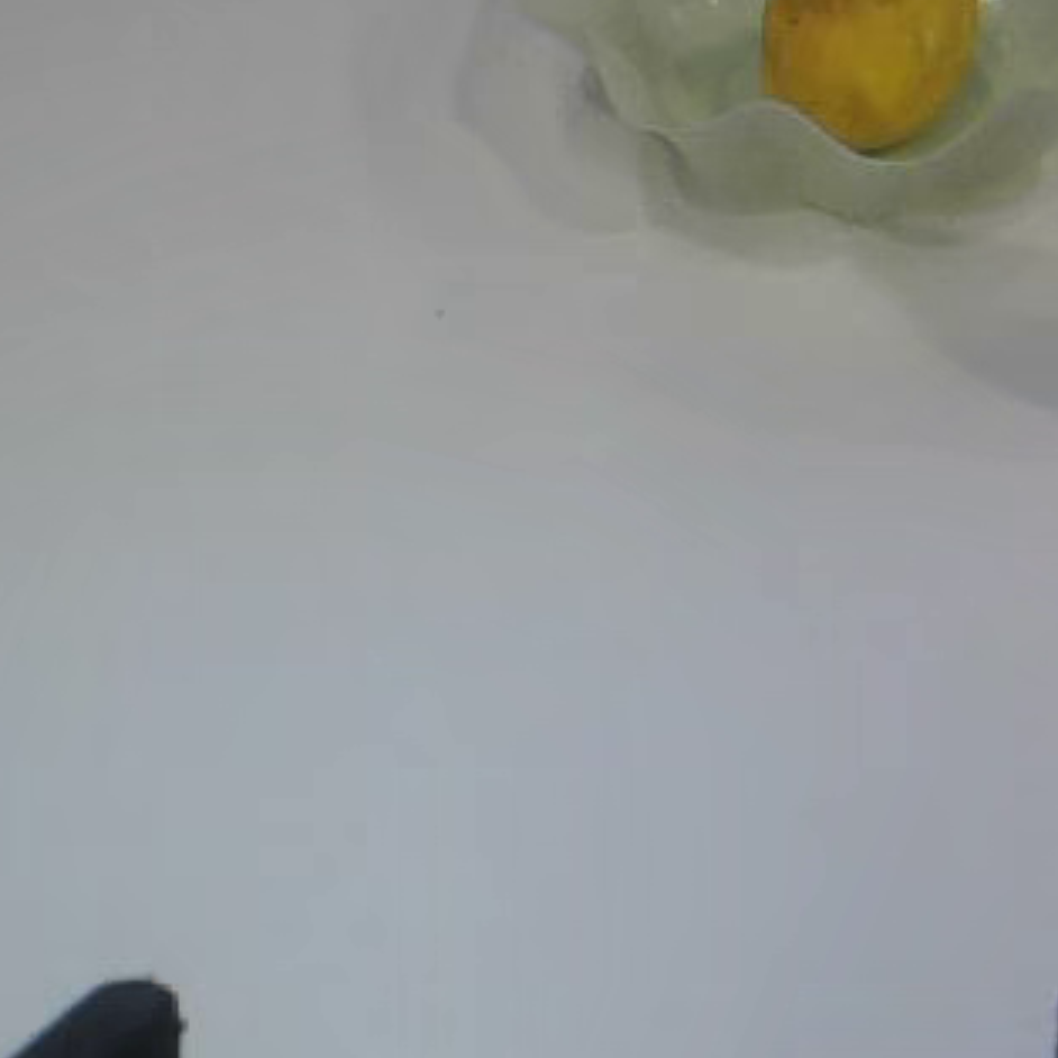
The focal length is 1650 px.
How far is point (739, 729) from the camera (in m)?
0.395
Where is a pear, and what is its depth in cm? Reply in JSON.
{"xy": [870, 21], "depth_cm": 49.2}
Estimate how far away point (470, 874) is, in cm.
37.5
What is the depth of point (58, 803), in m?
0.393
